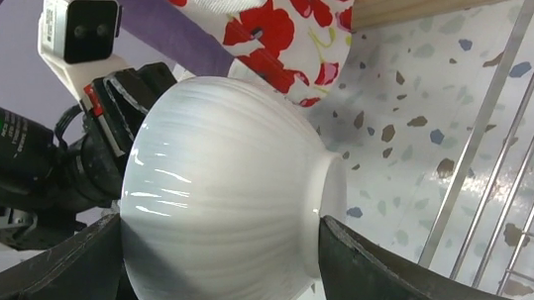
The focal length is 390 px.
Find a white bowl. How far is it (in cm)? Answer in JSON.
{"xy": [233, 180], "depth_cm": 12.8}
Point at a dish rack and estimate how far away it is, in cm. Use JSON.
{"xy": [504, 187], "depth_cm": 30.7}
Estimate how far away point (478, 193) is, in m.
0.321
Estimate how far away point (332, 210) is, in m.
0.149
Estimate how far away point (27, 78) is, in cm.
72.0
